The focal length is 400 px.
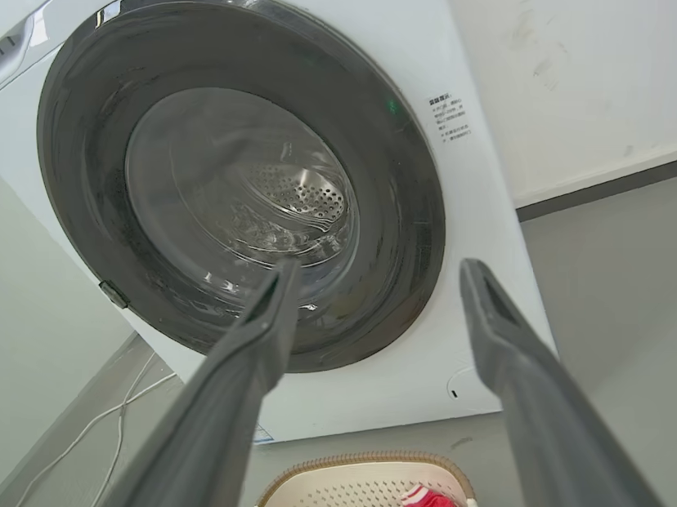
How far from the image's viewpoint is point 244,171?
0.539 m

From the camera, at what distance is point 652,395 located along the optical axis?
561mm

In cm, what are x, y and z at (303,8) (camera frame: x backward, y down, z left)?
(-36.9, -22.5, 3.2)

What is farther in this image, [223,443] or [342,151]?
[342,151]

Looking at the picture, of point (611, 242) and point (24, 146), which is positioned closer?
point (24, 146)

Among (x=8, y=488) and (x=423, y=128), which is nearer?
(x=423, y=128)

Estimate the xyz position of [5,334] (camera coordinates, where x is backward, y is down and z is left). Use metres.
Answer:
(-1.154, 0.221, 0.908)

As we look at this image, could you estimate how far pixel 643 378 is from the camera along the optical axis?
58.7cm

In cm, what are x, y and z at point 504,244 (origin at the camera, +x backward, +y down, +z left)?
(-45.6, -1.1, -19.3)

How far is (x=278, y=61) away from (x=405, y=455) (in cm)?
47.4

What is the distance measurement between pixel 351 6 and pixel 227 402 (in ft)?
1.249

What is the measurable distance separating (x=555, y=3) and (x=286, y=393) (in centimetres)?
93.5

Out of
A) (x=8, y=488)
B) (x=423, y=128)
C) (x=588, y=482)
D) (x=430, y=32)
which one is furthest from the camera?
(x=8, y=488)

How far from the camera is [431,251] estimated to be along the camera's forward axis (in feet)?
1.423

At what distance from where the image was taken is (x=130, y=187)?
1.786 ft

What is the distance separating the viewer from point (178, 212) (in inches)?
23.21

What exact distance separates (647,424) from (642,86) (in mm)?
726

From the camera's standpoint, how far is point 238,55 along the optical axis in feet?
1.241

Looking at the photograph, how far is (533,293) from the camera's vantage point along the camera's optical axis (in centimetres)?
48.6

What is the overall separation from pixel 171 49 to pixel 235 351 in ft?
1.310

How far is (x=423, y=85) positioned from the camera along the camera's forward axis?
15.06 inches

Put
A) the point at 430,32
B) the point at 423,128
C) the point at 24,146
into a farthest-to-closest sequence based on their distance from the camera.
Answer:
the point at 24,146
the point at 423,128
the point at 430,32

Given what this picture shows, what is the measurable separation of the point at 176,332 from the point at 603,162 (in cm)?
100.3
